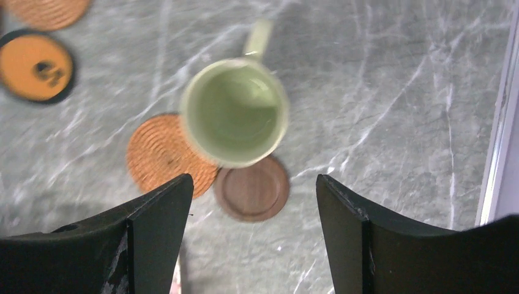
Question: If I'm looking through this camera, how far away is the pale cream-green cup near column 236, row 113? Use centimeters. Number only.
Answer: 30.6

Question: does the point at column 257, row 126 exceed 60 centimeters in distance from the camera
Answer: No

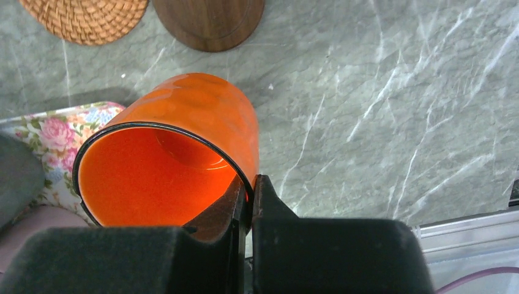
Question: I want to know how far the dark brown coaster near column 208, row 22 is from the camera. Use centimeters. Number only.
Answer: 21.9

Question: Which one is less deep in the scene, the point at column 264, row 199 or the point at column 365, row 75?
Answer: point at column 264, row 199

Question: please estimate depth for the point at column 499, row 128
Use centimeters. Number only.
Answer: 27.8

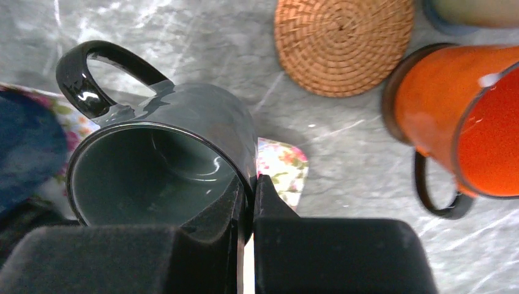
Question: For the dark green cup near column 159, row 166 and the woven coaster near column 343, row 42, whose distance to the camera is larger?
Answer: woven coaster

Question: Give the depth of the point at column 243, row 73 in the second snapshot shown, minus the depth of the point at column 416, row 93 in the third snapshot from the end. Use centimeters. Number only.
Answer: -6.5

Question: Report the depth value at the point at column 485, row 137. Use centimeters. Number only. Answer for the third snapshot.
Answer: 20.8

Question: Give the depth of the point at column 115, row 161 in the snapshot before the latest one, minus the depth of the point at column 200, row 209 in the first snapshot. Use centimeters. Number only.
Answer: -18.6

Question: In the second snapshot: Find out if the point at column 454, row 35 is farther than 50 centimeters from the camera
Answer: No

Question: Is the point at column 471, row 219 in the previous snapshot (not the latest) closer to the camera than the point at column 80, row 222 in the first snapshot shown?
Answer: No

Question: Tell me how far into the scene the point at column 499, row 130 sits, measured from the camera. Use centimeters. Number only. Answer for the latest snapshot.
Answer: 20.1

